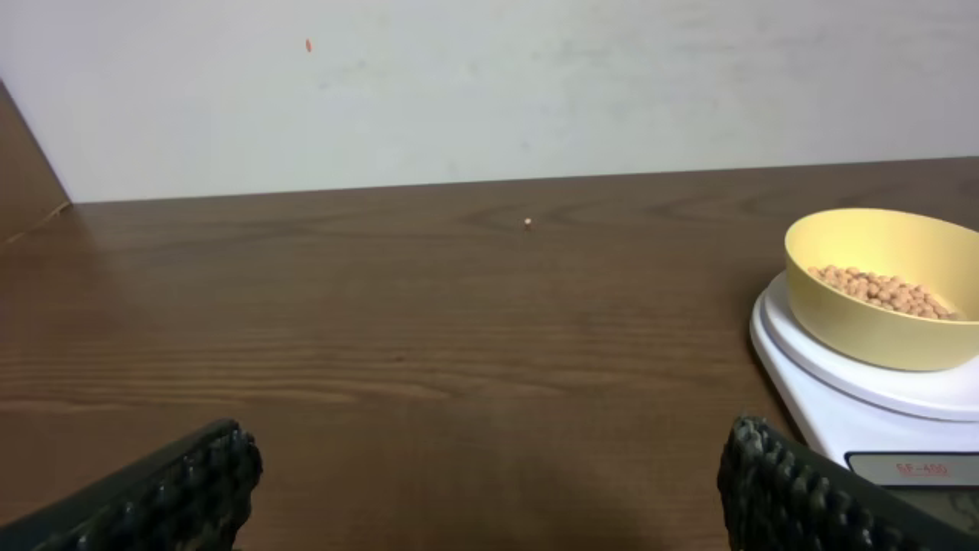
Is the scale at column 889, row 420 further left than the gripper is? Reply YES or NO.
NO
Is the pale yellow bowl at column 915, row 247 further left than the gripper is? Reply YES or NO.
NO
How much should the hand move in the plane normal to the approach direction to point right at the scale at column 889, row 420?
It's 21.0 centimeters right and 11.0 centimeters down.
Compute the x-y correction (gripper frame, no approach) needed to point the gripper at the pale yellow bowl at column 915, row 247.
You'd move 27.2 centimeters right and 5.0 centimeters down.
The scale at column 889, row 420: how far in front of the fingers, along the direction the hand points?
13.0 centimeters in the pointing direction.
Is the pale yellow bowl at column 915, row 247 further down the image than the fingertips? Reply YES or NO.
NO.
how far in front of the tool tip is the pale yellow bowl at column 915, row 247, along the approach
Approximately 22.2 centimeters.
